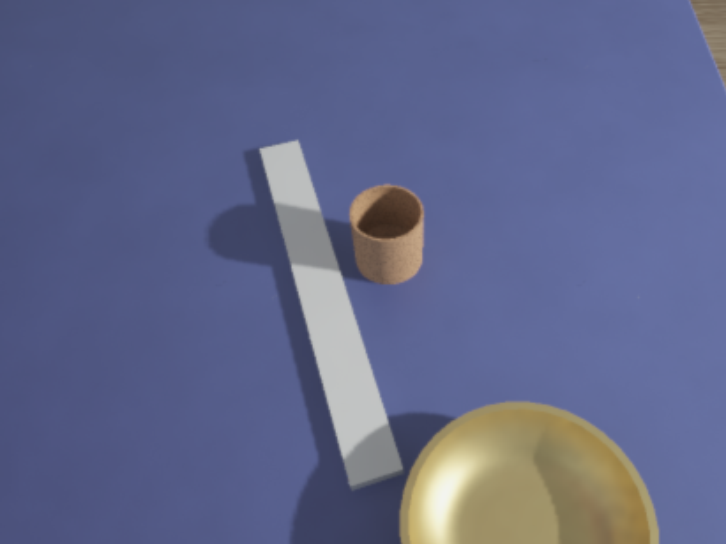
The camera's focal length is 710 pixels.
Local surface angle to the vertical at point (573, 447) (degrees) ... 42
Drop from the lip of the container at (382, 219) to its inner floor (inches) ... 1
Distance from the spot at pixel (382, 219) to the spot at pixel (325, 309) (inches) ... 2
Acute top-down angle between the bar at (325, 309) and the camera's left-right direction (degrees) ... 75
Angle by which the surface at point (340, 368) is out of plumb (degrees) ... 90
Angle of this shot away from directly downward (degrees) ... 36
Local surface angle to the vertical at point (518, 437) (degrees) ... 47
